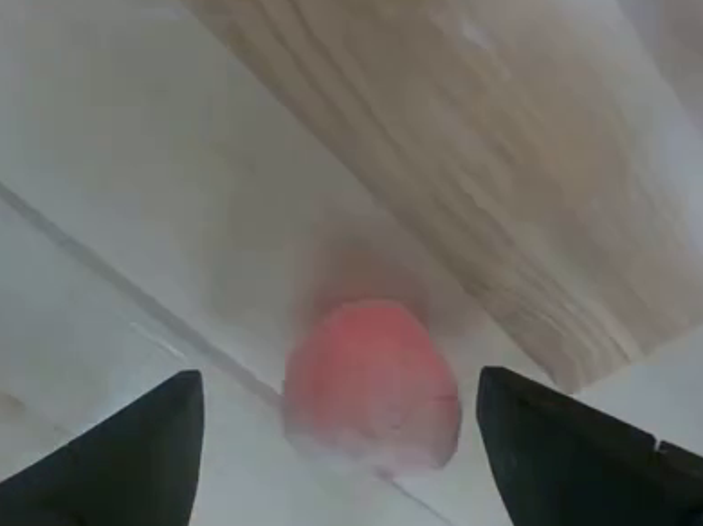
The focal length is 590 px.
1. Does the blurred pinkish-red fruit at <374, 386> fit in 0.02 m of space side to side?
no
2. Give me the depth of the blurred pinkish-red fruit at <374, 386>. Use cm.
10.0
